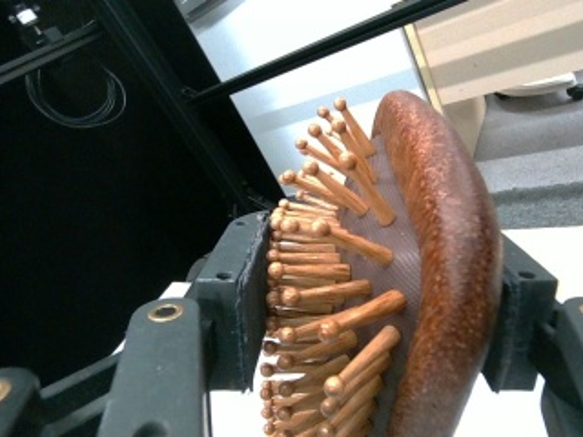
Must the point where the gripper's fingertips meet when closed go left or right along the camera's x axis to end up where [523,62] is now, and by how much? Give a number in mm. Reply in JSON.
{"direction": "right", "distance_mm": 648}

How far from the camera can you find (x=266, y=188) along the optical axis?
1487 mm

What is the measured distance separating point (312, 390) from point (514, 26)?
1.248 meters

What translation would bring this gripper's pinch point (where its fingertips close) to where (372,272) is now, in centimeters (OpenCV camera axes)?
(0.0, 0.5, -2.5)

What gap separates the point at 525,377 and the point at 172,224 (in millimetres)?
1531

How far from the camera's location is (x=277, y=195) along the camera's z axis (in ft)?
4.891

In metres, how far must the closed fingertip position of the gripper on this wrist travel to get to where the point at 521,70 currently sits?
1.257

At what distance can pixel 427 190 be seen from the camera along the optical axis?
0.070 meters

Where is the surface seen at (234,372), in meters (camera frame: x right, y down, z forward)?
(-0.011, 0.031, 0.081)

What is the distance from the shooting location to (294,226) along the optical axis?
93 millimetres

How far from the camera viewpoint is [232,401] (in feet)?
1.103

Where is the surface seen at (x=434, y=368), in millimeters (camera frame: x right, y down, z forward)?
(24, 25, 63)

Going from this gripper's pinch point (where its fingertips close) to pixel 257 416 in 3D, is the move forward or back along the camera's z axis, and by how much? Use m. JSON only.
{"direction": "forward", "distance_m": 0.200}

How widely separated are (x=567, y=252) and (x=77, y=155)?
135.5 centimetres

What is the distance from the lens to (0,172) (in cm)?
114.8

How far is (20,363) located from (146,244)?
1.612ft

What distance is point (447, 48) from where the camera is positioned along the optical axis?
1.141m

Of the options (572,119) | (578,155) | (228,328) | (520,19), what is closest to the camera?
(228,328)

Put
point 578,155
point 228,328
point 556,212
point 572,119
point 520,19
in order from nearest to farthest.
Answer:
point 228,328 < point 520,19 < point 556,212 < point 578,155 < point 572,119

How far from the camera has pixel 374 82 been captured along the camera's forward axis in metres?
1.291

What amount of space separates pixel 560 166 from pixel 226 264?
4.817 feet

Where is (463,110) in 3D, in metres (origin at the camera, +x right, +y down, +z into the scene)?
(0.644, -0.406, 1.431)

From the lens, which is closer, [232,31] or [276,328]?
[276,328]

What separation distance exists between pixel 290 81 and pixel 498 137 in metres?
0.855

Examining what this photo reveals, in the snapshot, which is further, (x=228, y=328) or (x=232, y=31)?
(x=232, y=31)

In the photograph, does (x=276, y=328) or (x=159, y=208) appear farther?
(x=159, y=208)

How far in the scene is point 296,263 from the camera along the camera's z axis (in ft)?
0.315
